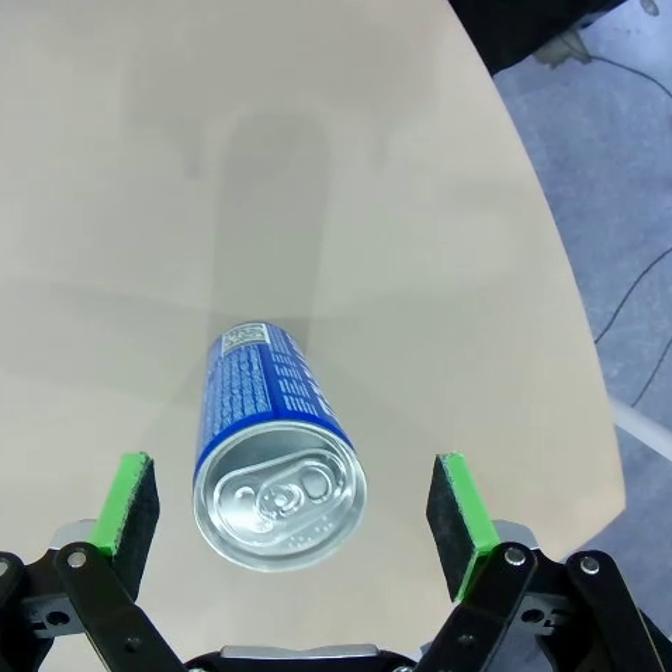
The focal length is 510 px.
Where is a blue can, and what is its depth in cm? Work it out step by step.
Position in the image: (270, 450)
Edge pixels: (200, 447), (353, 447)
Size in the image = 353 - 200 = 153 px
Real size ≈ 4.5 cm
Distance = focal length × real size / size in the image = 510 × 4.5 / 153 = 15.0 cm
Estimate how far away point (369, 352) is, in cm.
27.6
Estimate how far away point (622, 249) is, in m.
1.214
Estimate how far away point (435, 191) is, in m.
0.258
